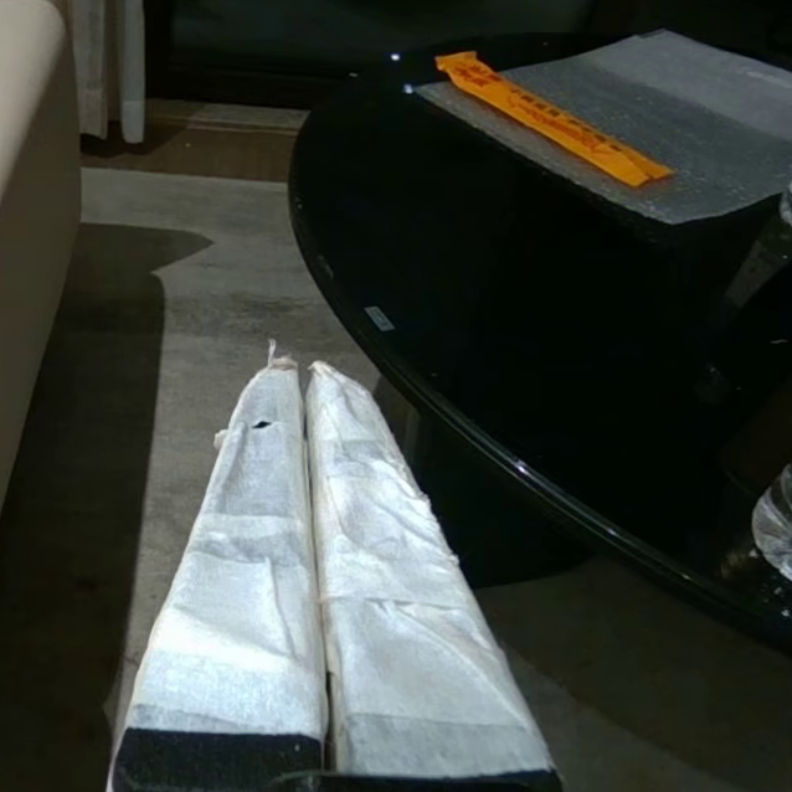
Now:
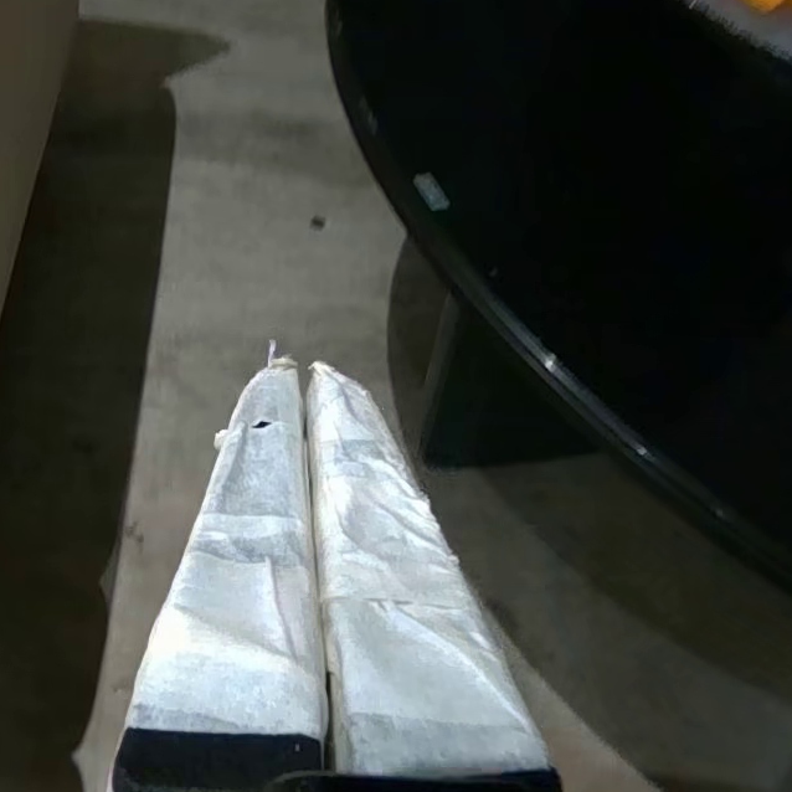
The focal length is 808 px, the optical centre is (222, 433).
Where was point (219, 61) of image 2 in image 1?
[201, 255]
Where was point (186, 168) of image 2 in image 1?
[175, 341]
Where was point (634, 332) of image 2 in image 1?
[551, 414]
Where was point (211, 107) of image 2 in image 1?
[196, 291]
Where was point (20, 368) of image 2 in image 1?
[28, 514]
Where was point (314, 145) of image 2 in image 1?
[287, 319]
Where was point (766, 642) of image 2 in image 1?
[747, 745]
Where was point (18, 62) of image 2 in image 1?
[36, 247]
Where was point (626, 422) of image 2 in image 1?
[548, 479]
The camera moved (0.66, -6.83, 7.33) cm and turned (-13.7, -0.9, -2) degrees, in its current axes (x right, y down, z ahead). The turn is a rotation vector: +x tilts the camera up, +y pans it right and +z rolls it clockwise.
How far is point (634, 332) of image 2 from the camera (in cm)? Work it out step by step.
Match in image 1: (551, 414)
Lens distortion: small
Corrected for the turn = (551, 414) rotated by (13.7, 0.9, 2) degrees = (581, 227)
Parallax in y = 227 - 332 = -105 px
Pixels from centre = 227 - 433 = -206 px
Depth = (focal length * move down - pixels from centre * move ahead) / parallax = (808 * (-6.83) - (-206) * 7.33) / (-105) = (-5518.64 - (-1509.98)) / (-105) = -4008.66 / (-105) = 38.2 cm
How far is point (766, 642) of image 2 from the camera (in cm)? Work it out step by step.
Match in image 1: (747, 745)
Lens distortion: small
Corrected for the turn = (747, 745) rotated by (13.7, 0.9, 2) degrees = (724, 557)
Parallax in y = 557 - 642 = -85 px
Pixels from centre = 557 - 433 = 124 px
Depth = (focal length * move down - pixels from centre * move ahead) / parallax = (808 * (-6.83) - 124 * 7.33) / (-85) = (-5518.64 - 908.92) / (-85) = -6427.56 / (-85) = 75.6 cm
